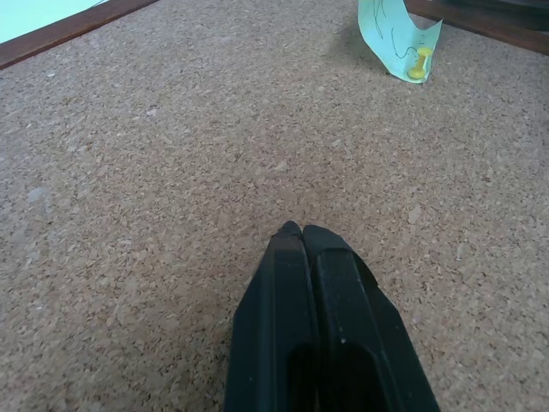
1. Tell me if pixel (172, 32) is beyond 80 millimetres from the camera.
yep
2. Give the depth of pixel (373, 148) relative to the camera. I need it in millimetres.
roughly 131 millimetres
3. Quick one: depth of pixel (523, 251), in millimetres?
roughly 106 millimetres
4. Is it the case that pixel (487, 216) is closer to the camera than pixel (407, 313)?
nope
5. Under 60 millimetres from the camera, pixel (174, 165)?
nope
6. Compute the depth of pixel (187, 87) in camera coordinates. I need it in millimetres.
roughly 151 millimetres
